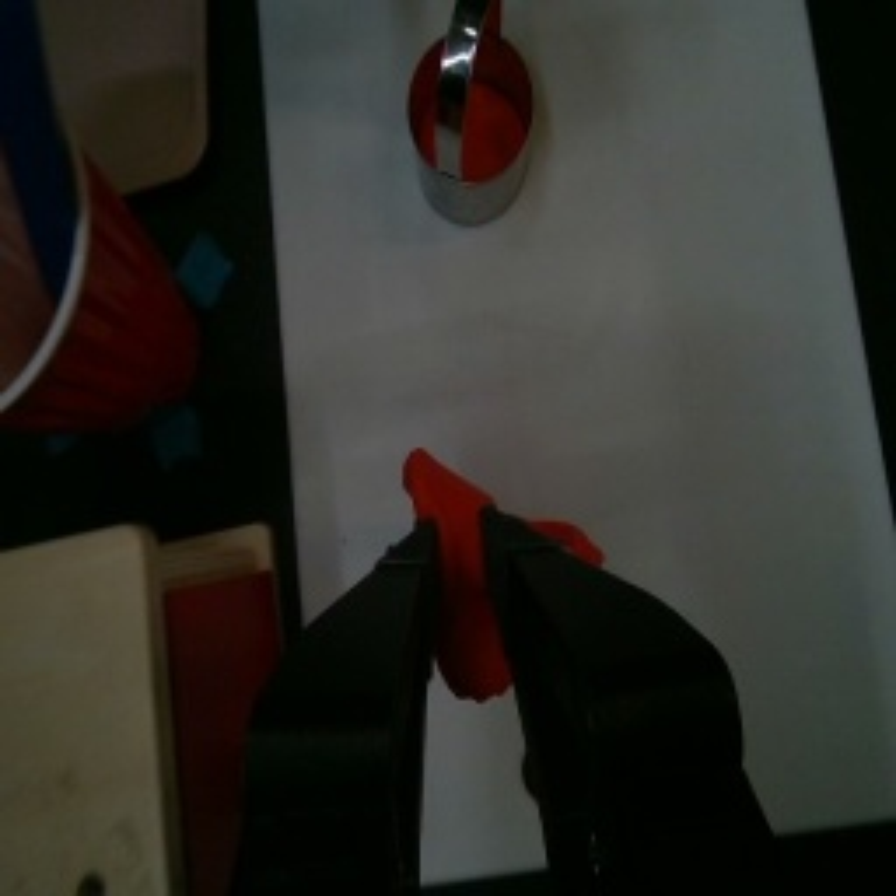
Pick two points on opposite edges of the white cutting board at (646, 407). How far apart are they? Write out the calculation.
Actual span ≈ 29.3 cm
Endpoints: (293, 432), (866, 393)
Span in pixels = √((866 - 293)² + (432 - 393)²) = 574 px
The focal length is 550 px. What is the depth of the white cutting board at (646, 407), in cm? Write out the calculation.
Depth = focal length × actual span / span in pixels = 550 × 29.3 / 574 = 28.1 cm
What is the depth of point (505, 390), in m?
0.283
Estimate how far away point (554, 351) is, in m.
0.283
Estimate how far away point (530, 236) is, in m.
0.290
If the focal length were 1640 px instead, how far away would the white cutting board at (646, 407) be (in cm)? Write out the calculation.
Depth = focal length × actual span / span in pixels = 1640 × 29.3 / 574 = 83.7 cm
